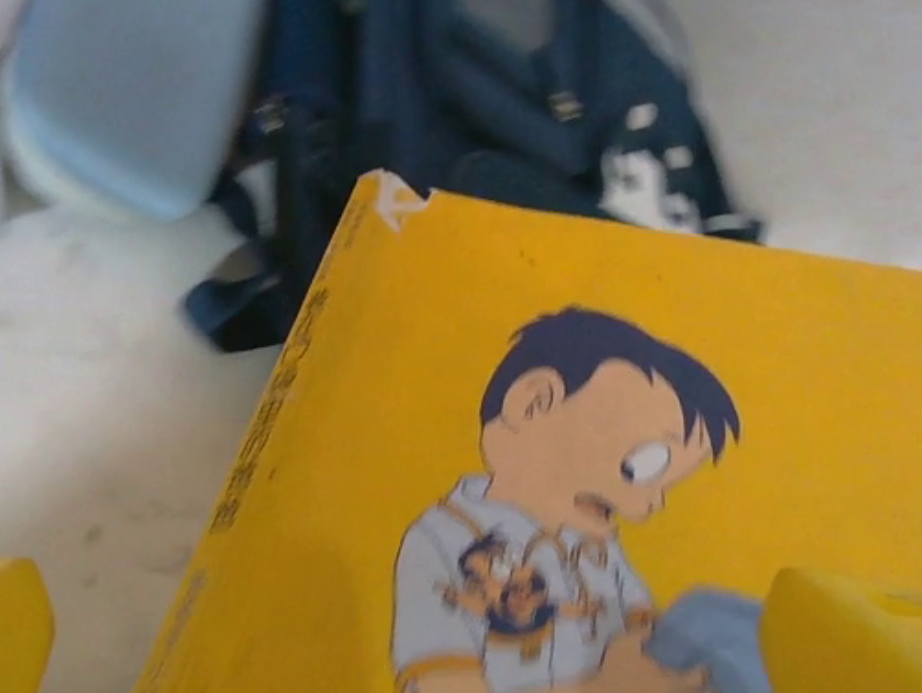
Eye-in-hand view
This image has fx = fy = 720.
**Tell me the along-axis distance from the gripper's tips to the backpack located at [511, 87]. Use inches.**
Approximately 12.9 in

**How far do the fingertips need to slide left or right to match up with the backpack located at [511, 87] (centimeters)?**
5.2 cm to the right

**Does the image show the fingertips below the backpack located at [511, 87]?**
Yes

